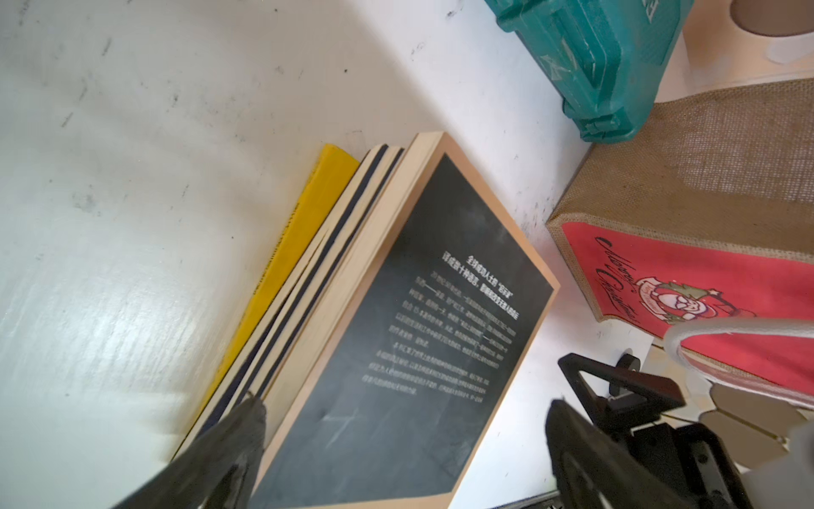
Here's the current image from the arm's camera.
**Would a person facing the camera need to reach to their right to get the canvas bag near (679,225)?
Options: no | yes**
no

**From the wrist camera's view, which side of the yellow book near (335,168) faces away from the gripper: left or right?
Options: right | left**
left

